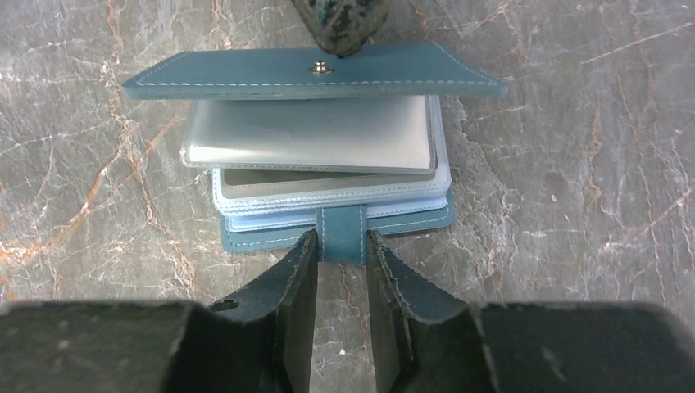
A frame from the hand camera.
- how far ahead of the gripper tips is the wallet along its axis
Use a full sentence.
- Along the gripper's pointing direction, the wallet lies ahead of the fingertips by 2.5cm.
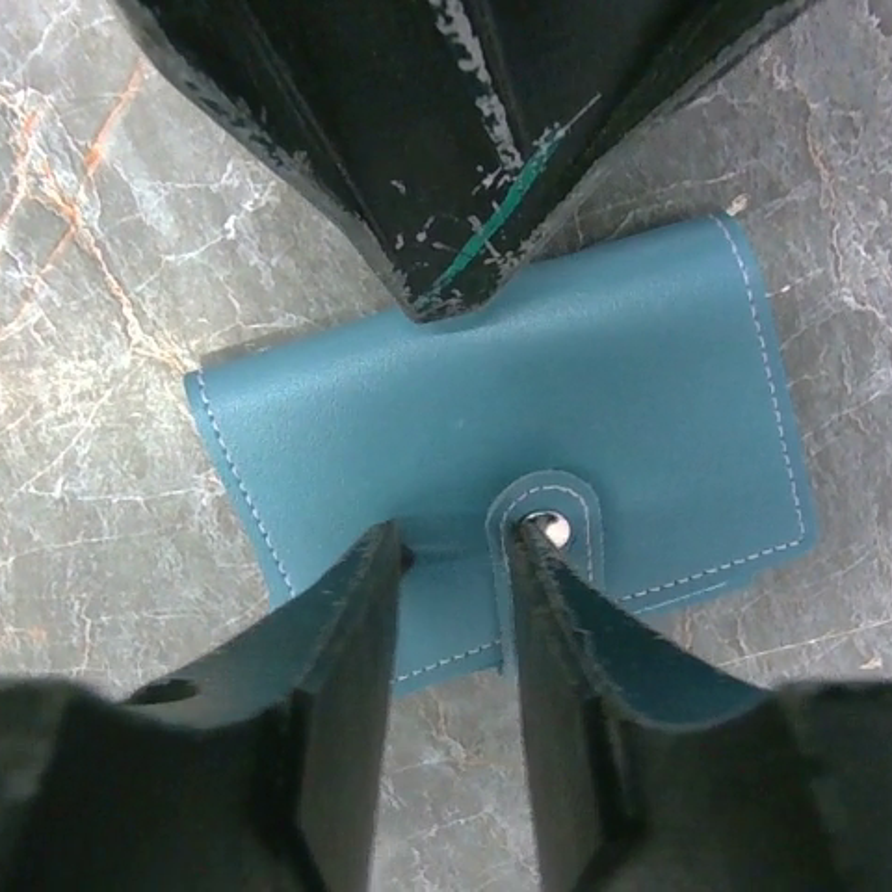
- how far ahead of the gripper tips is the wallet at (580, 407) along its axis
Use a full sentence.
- Along the gripper's pointing direction, the wallet lies ahead of the fingertips by 1.7cm.
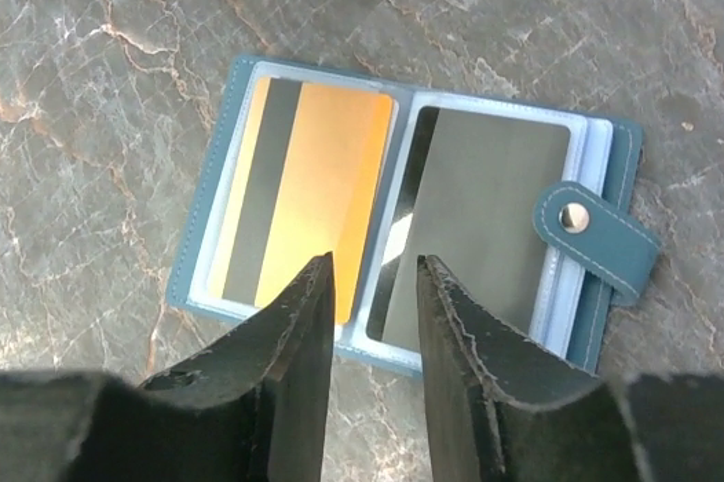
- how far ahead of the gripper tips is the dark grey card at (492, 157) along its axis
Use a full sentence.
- Along the gripper's pointing direction, the dark grey card lies ahead of the fingertips by 6.0cm.
